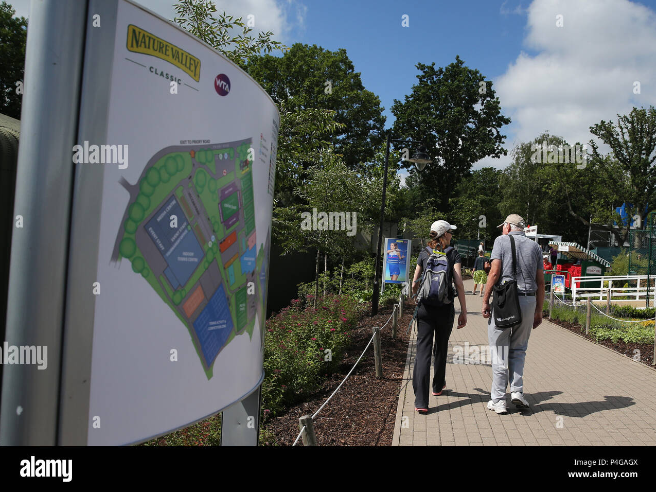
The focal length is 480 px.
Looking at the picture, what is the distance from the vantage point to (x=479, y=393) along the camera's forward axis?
6.17 metres

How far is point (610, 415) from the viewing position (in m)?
5.31

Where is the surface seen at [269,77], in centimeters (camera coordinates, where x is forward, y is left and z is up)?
(3785, 459, 1330)

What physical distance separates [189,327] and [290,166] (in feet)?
17.3

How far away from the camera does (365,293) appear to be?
17201 mm

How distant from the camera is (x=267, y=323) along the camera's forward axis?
1041cm

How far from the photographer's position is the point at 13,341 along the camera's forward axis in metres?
1.45

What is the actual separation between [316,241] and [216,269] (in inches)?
426

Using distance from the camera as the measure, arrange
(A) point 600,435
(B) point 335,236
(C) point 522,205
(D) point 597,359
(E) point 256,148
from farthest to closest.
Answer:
(C) point 522,205 → (B) point 335,236 → (D) point 597,359 → (A) point 600,435 → (E) point 256,148

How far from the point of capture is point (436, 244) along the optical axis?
552 centimetres

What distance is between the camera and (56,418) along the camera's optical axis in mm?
1515

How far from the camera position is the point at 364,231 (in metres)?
16.7

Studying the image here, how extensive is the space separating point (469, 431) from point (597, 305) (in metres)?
12.3

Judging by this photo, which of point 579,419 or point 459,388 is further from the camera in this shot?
point 459,388

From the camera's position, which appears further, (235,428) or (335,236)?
(335,236)

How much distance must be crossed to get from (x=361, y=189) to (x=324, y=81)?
2640cm

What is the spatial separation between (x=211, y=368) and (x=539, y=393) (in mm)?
5389

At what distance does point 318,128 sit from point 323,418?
163 inches

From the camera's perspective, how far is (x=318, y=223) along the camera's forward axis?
12704 millimetres

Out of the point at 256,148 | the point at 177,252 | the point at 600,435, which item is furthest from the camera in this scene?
the point at 600,435

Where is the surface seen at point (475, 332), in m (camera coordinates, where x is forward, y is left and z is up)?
(11.67, -3.58, -2.11)

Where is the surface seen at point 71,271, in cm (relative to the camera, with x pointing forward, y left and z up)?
(150, 80, -8)

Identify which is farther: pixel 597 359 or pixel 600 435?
pixel 597 359
